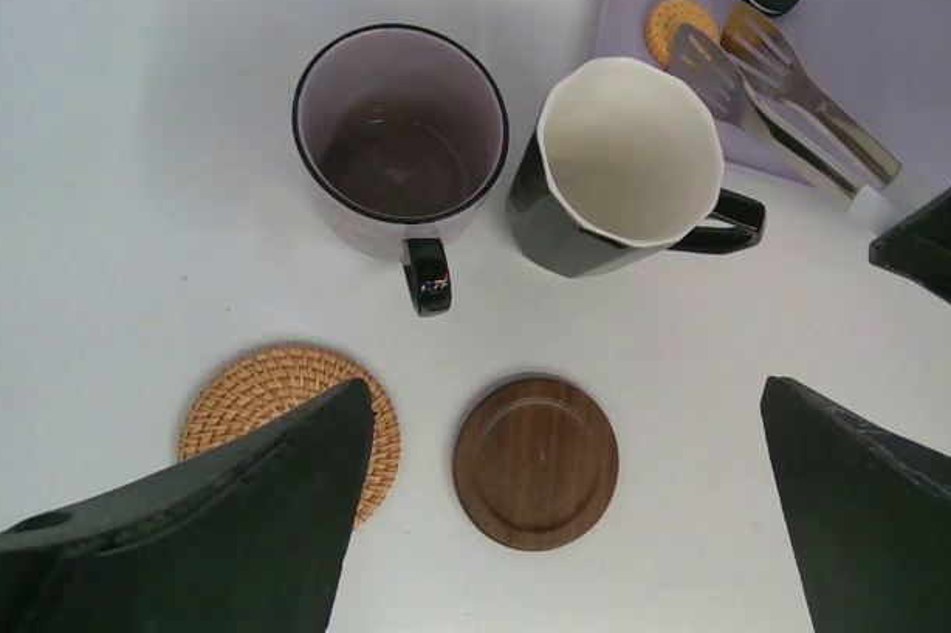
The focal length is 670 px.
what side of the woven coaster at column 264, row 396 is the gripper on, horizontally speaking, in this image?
right

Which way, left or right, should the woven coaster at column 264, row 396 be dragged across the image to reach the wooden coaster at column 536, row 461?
right

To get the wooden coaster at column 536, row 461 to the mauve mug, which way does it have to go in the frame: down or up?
up

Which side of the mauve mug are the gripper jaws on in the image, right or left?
right

